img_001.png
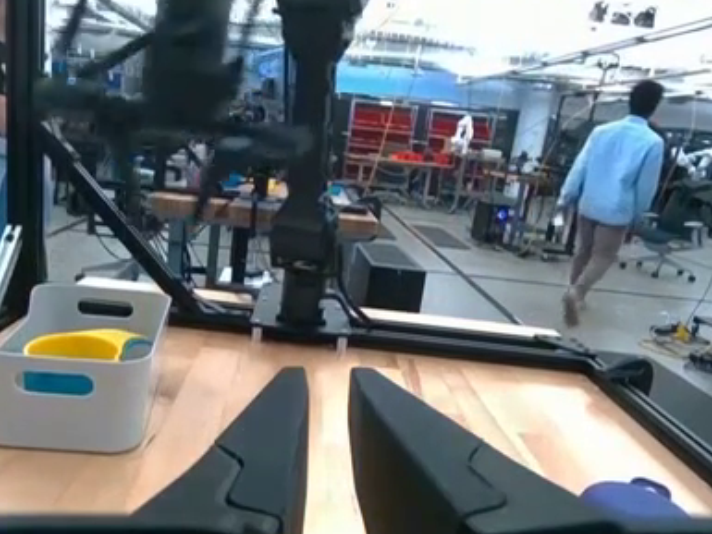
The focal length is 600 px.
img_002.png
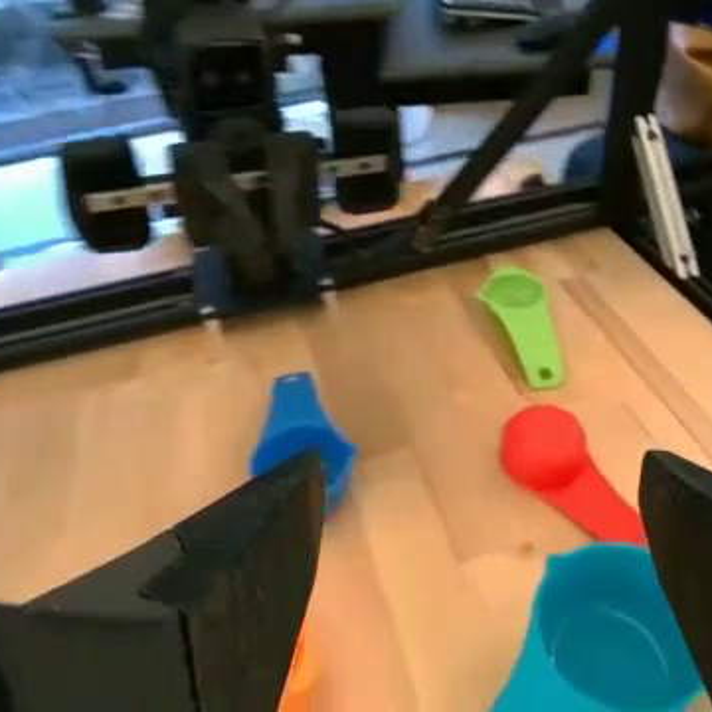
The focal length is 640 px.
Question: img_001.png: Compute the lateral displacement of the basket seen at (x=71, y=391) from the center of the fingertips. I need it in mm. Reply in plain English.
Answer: The side-to-side move that centers the gripper on the basket seen at (x=71, y=391) is 158 millimeters left.

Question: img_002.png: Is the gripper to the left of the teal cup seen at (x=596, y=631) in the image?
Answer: Yes.

